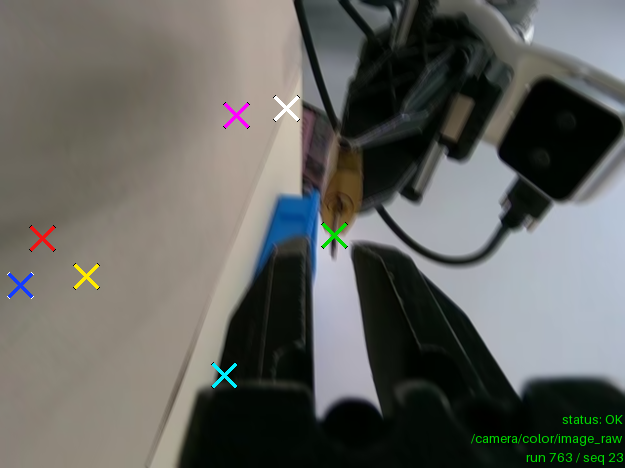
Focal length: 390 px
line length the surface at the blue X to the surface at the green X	108 millimetres
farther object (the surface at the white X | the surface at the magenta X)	the surface at the white X
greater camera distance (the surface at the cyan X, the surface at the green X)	the surface at the green X
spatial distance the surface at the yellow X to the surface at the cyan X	127 millimetres
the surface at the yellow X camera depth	163 millimetres
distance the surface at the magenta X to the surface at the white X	239 millimetres
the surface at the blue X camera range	129 millimetres
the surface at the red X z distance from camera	134 millimetres
